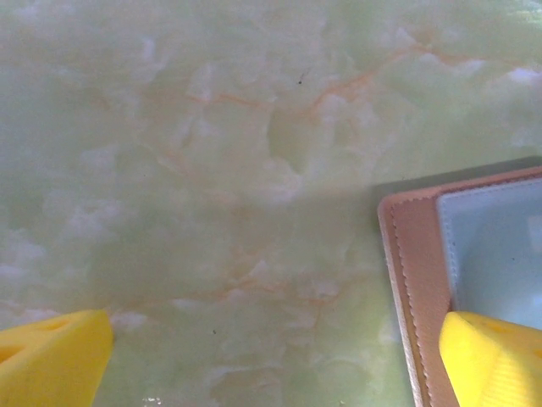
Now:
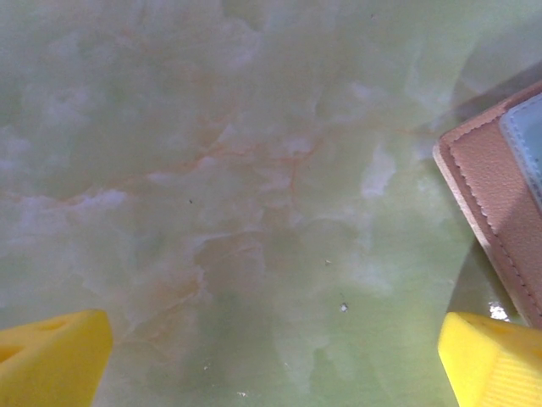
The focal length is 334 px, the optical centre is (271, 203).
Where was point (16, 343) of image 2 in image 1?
on the gripper
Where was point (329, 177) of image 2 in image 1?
[350, 321]
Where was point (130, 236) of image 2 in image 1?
[145, 362]
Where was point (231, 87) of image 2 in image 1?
[268, 224]
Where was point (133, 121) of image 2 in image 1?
[164, 243]
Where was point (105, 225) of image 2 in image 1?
[118, 348]
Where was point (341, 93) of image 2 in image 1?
[370, 244]
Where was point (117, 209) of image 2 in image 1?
[134, 333]
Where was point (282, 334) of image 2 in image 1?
out of view
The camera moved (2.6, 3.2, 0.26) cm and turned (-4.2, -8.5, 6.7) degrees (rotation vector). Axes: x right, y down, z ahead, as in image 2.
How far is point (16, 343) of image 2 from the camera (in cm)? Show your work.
Match in image 1: it moves with the camera, so can't triangulate
Estimated depth ≈ 6.9 cm
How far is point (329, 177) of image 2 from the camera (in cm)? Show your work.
Match in image 1: (350, 321)
Lens distortion: small
Corrected for the turn = (350, 321) rotated by (4.2, 8.5, -6.7) degrees = (415, 286)
Parallax in y = 286 - 177 = 109 px
Pixels from centre = 286 - 203 = 83 px
Depth = (focal length × move down - pixels from centre × move ahead) / parallax = (334 × 3.2 - 83 × 0.26) / 109 = (1068.8 - 21.58) / 109 = 1047.22 / 109 = 9.6 cm
